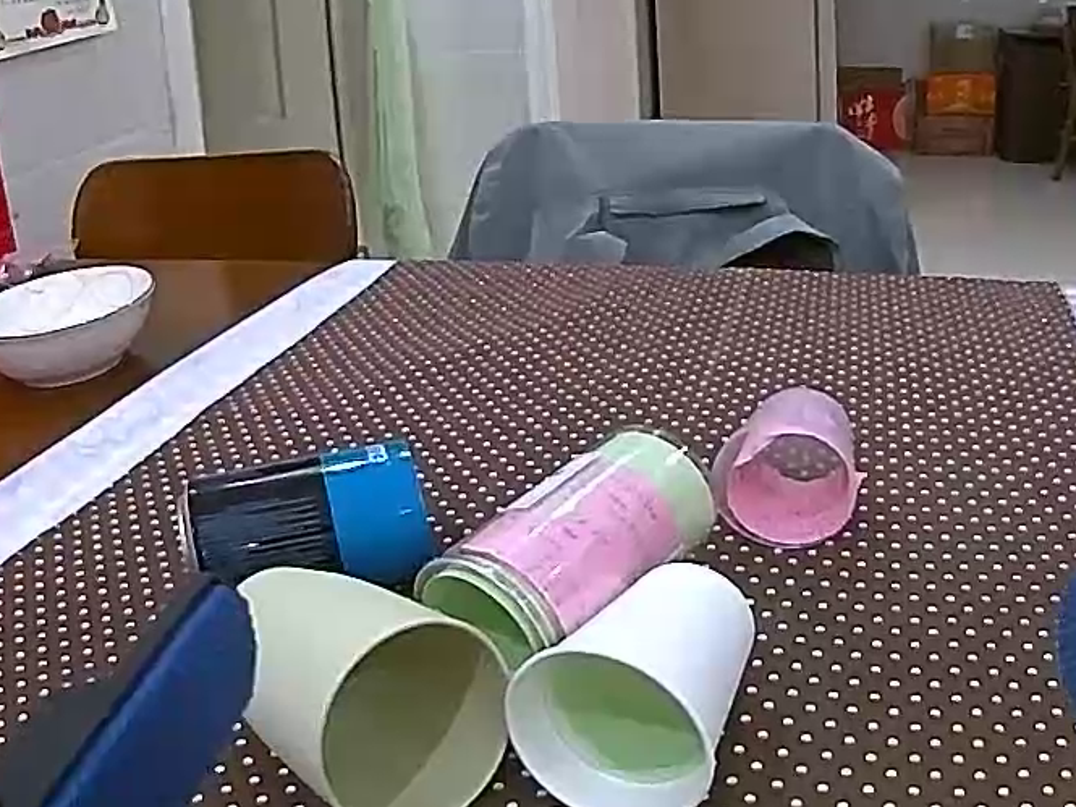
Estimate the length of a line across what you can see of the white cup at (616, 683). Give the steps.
Real span ≈ 6.8 cm
Endpoints: (531, 658), (729, 716)
Span in pixels = √((729 − 531)² + (716 − 658)²) = 206 px
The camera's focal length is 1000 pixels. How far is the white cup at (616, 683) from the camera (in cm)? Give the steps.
Distance from the camera = focal length × real span ÷ span in pixels = 1000 × 6.8 ÷ 206 = 33.0 cm
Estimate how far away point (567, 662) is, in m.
0.318
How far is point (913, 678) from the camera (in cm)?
37.6
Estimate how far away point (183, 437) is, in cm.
59.6
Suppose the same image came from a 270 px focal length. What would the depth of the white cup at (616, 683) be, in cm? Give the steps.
Distance from the camera = focal length × real span ÷ span in pixels = 270 × 6.8 ÷ 206 = 8.9 cm
